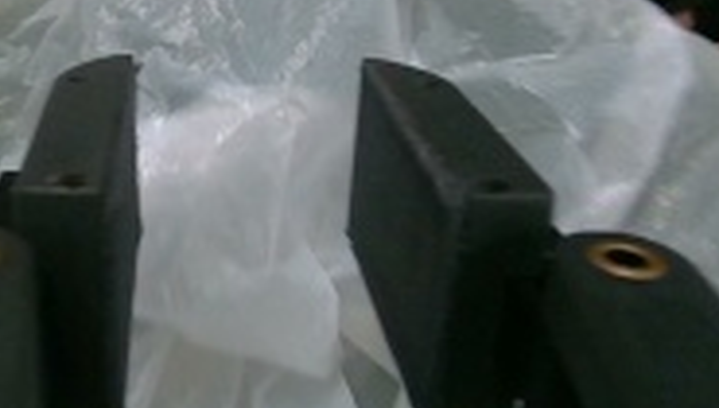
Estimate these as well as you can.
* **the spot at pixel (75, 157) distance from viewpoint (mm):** 82
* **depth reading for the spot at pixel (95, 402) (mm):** 83
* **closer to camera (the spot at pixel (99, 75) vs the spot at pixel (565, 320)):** spot at pixel (565, 320)
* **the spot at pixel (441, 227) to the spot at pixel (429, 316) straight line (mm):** 10
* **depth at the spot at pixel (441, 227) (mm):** 86
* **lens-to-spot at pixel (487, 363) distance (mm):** 90
